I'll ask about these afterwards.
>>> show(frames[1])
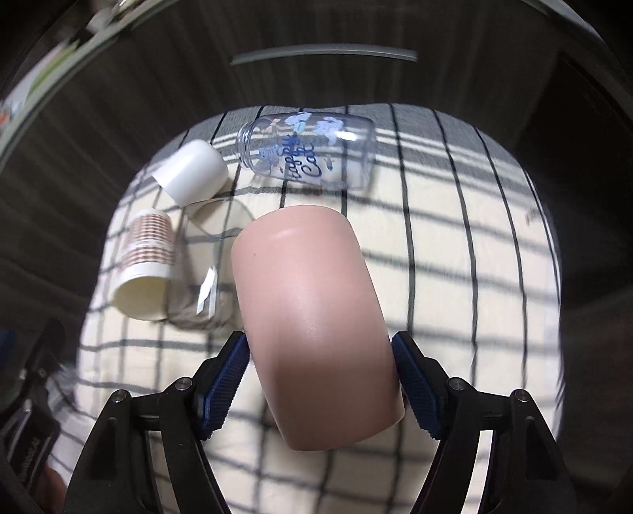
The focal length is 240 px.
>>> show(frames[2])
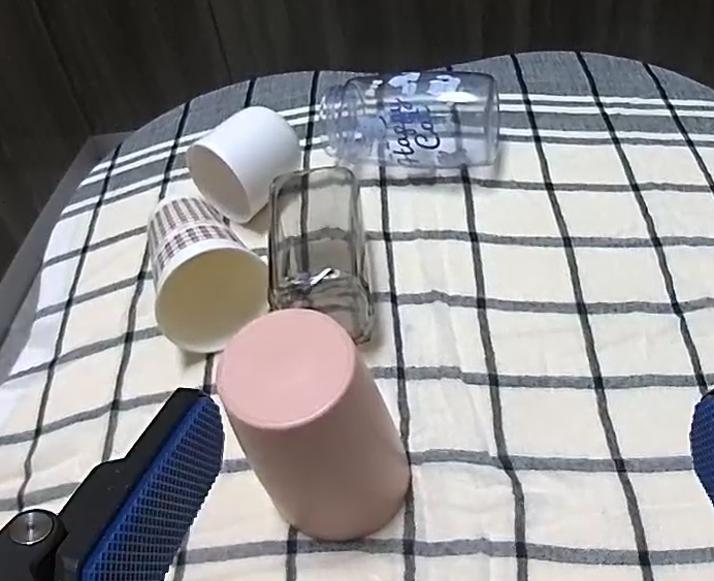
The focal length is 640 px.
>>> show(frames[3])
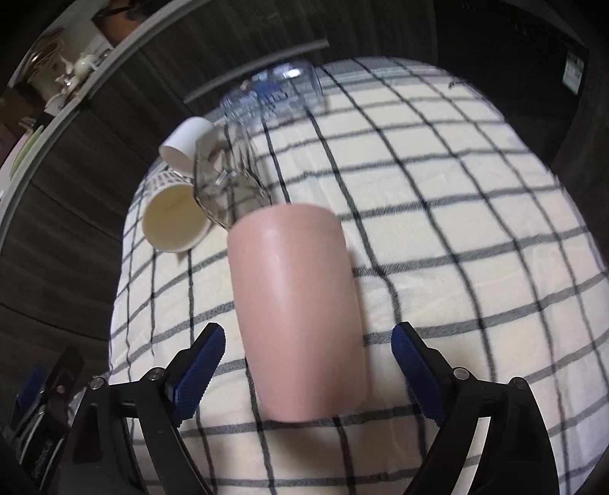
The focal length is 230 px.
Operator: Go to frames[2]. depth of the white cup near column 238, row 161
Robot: 0.421 m
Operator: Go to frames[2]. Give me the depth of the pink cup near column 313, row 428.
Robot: 0.237 m
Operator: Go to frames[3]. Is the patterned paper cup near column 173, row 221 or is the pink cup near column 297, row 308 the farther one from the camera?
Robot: The patterned paper cup
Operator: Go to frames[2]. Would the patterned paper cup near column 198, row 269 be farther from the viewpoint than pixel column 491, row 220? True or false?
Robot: False
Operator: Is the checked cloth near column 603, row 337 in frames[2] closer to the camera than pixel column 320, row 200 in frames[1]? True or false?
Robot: False
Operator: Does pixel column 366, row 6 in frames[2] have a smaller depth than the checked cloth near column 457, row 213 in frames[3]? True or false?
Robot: False
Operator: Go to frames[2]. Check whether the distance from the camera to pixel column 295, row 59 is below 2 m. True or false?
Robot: True
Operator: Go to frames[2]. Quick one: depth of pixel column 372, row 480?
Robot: 0.277 m
